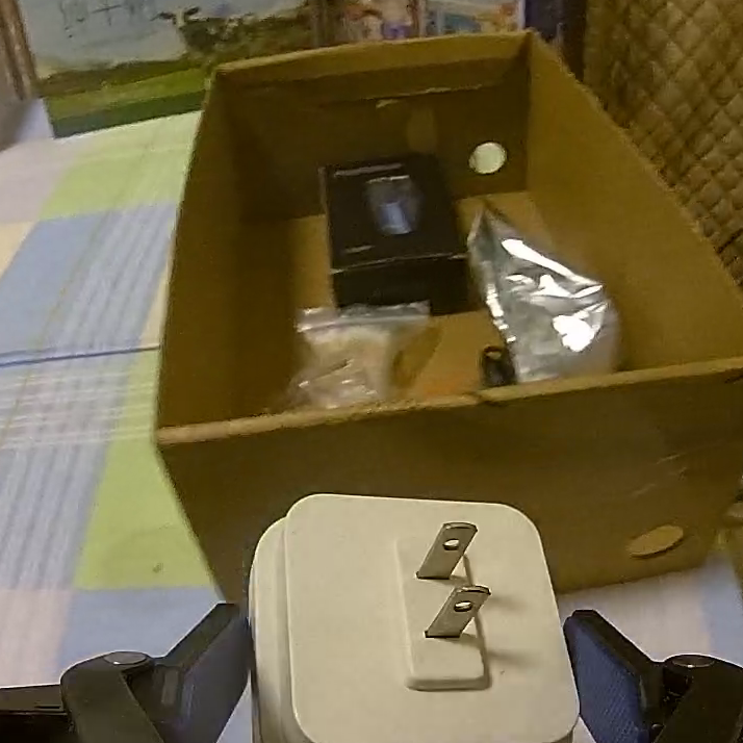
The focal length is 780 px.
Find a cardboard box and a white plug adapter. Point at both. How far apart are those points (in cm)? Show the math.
Cardboard box: pixel (134, 2), depth ≈ 59.5 cm
White plug adapter: pixel (411, 669), depth ≈ 12.0 cm
Difference across the image ≈ 49.6 cm
Depth difference = 59.5 - 12.0 = 47.5 cm
Total distance = √(difference across the image² + depth difference²) = √(49.6² + 47.5²) = 68.7 cm
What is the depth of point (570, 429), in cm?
25.3
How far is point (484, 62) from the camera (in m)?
0.469
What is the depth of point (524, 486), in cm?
27.1
